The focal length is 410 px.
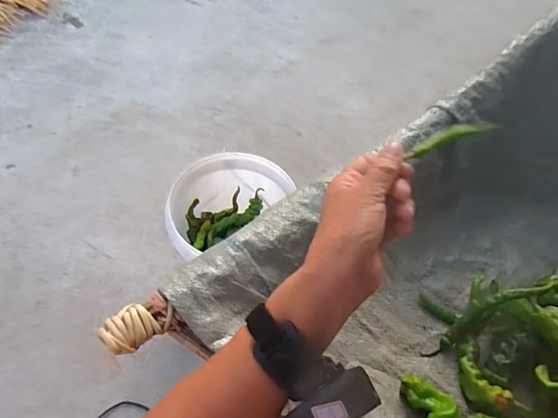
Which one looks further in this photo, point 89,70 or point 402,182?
point 89,70

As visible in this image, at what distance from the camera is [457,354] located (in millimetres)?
453

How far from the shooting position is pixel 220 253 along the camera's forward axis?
402mm

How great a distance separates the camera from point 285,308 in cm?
30.2

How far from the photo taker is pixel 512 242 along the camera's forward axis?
0.536 m

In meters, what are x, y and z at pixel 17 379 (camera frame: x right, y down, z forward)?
(-0.535, 0.350, 0.773)

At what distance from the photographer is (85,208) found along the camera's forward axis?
0.995 metres

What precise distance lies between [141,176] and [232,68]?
51.1 cm

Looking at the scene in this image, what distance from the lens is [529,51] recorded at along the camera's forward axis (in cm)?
53.1

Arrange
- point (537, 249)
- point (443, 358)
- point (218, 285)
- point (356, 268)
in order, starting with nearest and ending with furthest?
point (356, 268), point (218, 285), point (443, 358), point (537, 249)

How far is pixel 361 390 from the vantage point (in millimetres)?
304

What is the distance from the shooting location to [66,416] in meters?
0.744

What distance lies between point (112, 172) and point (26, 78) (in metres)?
0.499

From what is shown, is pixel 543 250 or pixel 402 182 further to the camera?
pixel 543 250

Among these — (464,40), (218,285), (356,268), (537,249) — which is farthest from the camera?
(464,40)

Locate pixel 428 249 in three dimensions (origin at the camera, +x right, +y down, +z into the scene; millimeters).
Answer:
(173, 48, 517)

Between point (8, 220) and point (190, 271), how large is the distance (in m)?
0.815

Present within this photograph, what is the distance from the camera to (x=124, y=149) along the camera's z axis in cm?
112.5

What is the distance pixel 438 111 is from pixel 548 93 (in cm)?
14.9

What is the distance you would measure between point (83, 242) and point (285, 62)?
0.886 metres

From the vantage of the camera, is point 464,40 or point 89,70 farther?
point 464,40

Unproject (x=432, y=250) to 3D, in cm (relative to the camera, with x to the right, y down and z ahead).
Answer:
(17.8, 4.9, 51.8)

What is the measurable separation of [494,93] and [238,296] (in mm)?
385
